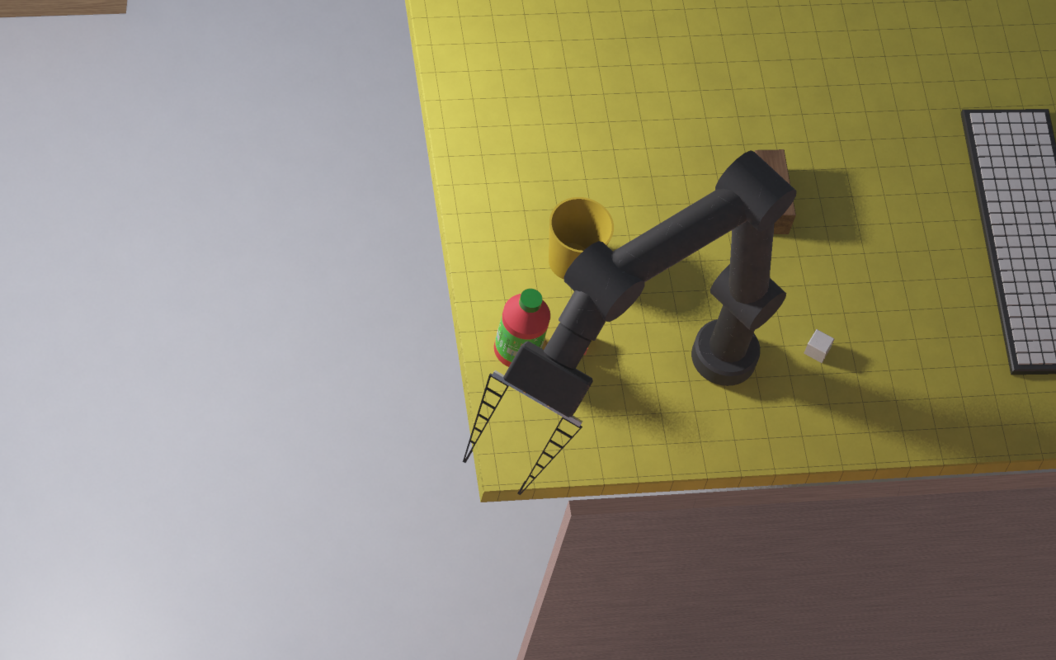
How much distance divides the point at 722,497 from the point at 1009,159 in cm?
113.6

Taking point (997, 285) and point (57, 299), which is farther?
point (57, 299)

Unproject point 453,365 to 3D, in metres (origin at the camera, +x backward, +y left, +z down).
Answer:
(-5.748, 0.117, 0.056)

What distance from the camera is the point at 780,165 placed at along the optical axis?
16.880 ft

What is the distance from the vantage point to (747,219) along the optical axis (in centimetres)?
455.2

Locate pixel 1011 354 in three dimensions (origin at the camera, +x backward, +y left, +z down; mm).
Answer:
(-5087, -668, 34)

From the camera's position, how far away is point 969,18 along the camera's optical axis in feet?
17.686

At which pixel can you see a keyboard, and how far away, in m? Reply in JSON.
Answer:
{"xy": [1019, 226], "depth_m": 5.194}

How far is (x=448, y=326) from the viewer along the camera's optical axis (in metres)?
5.783

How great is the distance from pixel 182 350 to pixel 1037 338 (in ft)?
4.508

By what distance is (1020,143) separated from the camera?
5.268 metres

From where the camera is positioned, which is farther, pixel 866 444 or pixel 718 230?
pixel 866 444

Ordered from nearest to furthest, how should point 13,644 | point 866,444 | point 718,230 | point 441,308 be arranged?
1. point 718,230
2. point 866,444
3. point 13,644
4. point 441,308

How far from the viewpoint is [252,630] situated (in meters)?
5.466

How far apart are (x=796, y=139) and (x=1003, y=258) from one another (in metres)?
0.340

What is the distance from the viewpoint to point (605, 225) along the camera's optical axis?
16.479 ft

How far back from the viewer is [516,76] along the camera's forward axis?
5222 mm

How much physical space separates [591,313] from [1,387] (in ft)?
4.546

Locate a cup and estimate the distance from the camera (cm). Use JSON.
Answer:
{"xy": [576, 231], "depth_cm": 506.8}
